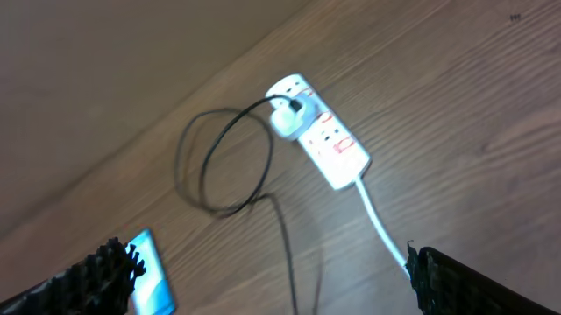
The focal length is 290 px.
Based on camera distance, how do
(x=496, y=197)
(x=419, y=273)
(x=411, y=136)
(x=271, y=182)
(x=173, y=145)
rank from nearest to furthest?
(x=419, y=273) < (x=496, y=197) < (x=411, y=136) < (x=271, y=182) < (x=173, y=145)

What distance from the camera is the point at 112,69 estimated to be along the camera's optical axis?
465 millimetres

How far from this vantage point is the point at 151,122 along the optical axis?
0.603 metres

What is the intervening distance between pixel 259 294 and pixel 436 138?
0.339 meters

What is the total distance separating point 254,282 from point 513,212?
35.3cm

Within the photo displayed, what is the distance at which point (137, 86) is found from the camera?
513 millimetres

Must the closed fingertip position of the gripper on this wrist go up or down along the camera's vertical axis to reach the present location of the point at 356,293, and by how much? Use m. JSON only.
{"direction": "down", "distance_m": 0.148}

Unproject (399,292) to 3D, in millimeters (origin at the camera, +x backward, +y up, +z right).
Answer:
(-357, -173, 154)

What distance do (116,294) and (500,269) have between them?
39.8 cm

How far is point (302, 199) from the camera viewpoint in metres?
0.438

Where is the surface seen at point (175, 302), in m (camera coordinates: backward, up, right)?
(-0.478, -0.248, -0.173)

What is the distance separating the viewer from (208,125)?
550 mm

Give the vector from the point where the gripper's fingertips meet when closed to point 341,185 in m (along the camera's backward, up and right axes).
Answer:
(-0.303, -0.007, 0.089)

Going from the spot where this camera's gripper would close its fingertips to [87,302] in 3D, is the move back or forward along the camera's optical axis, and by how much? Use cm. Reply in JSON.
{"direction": "back", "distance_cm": 2.5}

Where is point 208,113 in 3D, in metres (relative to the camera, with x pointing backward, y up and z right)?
(-0.557, 0.084, -0.136)

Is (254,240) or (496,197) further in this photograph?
(254,240)

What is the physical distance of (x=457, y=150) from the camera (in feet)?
1.225

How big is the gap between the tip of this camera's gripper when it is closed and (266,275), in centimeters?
36.5

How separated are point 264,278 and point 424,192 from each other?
0.855 ft

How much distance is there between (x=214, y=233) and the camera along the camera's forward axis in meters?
0.483

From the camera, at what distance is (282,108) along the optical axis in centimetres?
42.6

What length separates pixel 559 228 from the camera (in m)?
0.314

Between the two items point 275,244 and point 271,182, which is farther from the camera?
point 271,182

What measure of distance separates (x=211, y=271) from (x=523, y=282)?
1.361ft

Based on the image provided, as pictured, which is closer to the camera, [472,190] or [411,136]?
[472,190]

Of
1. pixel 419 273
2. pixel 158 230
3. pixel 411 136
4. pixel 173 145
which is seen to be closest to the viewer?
pixel 419 273

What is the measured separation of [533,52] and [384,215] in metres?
0.288
